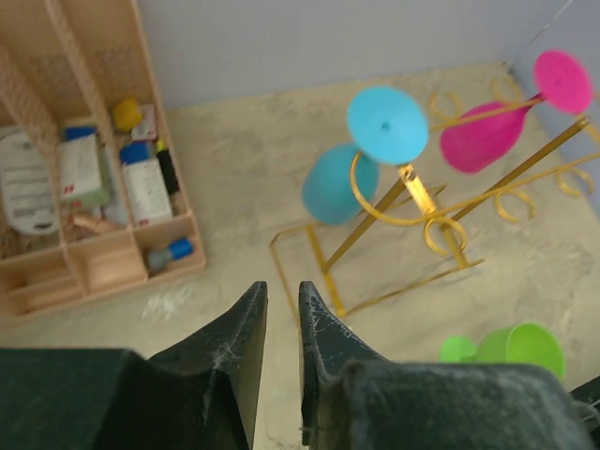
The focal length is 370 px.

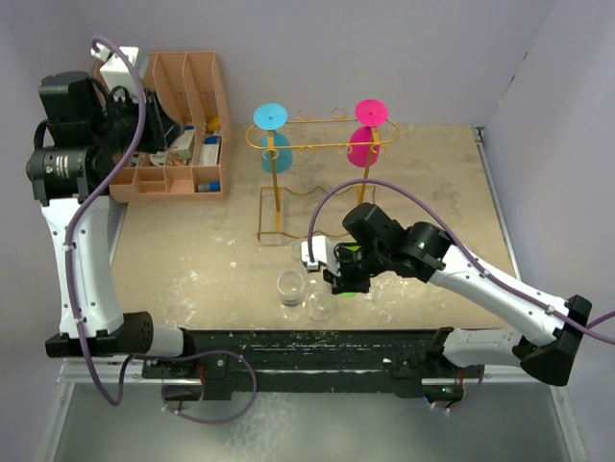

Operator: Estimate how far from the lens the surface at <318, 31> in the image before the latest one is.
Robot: 624 mm
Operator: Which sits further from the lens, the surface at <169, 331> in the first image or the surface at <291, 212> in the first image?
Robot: The surface at <291, 212> in the first image
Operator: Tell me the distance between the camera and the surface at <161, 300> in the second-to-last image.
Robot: 544 mm
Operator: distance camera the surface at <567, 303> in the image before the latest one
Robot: 694 mm
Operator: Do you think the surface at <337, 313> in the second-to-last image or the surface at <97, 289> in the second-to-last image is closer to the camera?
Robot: The surface at <97, 289> in the second-to-last image
